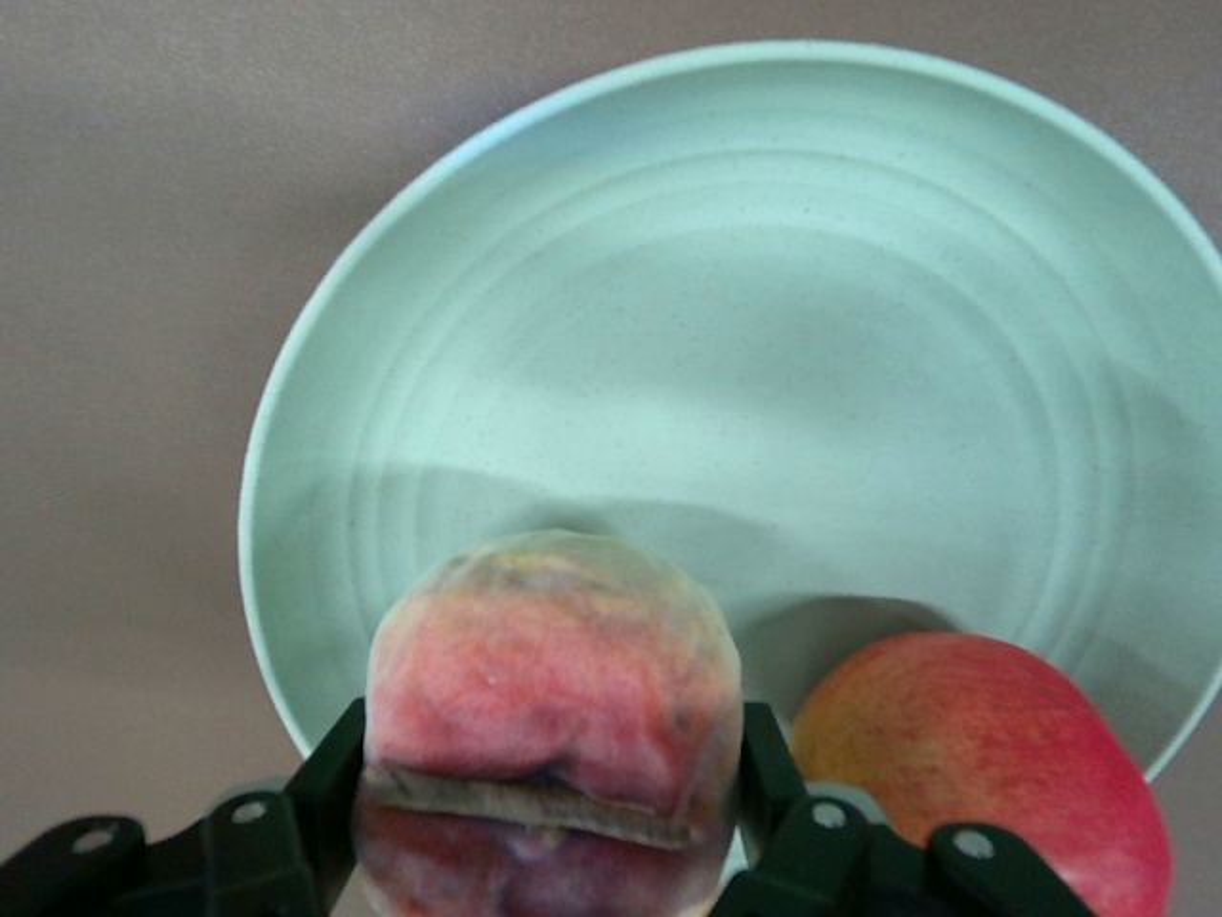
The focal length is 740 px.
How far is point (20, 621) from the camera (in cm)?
19.4
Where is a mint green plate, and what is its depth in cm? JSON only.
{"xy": [833, 323], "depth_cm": 16.7}
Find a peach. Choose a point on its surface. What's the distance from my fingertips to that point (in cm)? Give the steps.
Where the fingertips would meet: pixel (567, 730), depth ≈ 16.4 cm
Peach: pixel (554, 658), depth ≈ 12.2 cm
Ahead = object depth - fingertip depth = 12.2 - 16.4 = -4.2 cm
Right of the fingertips ≈ 0.1 cm
Down from the fingertips ≈ -2.7 cm
Total distance = sqrt(ahead^2 + right^2 + down^2) = sqrt((-4.2)^2 + 0.1^2 + (-2.7)^2) = 5.0 cm
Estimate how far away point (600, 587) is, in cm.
13.1
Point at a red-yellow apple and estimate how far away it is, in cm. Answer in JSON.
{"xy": [957, 726], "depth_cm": 15.7}
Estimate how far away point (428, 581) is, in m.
0.133
